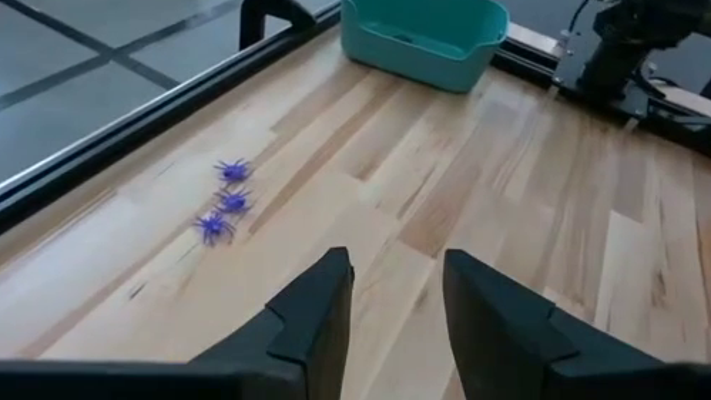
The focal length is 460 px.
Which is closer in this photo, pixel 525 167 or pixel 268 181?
pixel 268 181

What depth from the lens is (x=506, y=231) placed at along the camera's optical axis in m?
0.422

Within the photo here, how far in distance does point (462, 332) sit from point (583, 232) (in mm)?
402

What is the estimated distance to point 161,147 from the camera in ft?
1.362

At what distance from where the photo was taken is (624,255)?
42.7 cm

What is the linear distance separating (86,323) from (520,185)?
39.7 centimetres

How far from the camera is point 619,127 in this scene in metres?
0.595

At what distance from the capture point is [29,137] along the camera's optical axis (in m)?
1.566

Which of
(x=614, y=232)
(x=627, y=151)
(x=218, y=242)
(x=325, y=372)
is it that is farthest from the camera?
(x=627, y=151)

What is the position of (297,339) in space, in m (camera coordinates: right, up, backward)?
(-0.008, -0.019, -0.064)

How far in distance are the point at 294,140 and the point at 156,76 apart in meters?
1.760

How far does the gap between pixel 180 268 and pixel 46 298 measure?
8.3 cm

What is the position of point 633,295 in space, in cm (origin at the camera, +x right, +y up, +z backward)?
(24.0, -8.3, -39.4)

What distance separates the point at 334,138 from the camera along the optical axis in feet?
1.543

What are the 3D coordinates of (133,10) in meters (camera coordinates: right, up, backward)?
(-1.134, 0.967, -2.332)

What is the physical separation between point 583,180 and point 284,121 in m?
0.329

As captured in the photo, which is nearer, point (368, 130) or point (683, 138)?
point (368, 130)

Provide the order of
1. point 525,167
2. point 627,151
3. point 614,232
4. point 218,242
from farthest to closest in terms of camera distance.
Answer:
point 627,151 > point 525,167 > point 614,232 > point 218,242

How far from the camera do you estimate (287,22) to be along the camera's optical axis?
0.603 metres

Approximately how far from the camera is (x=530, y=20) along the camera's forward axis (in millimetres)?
1484

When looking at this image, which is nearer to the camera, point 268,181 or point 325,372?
point 325,372

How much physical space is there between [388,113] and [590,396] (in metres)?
0.486

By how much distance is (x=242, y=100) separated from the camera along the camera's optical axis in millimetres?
488
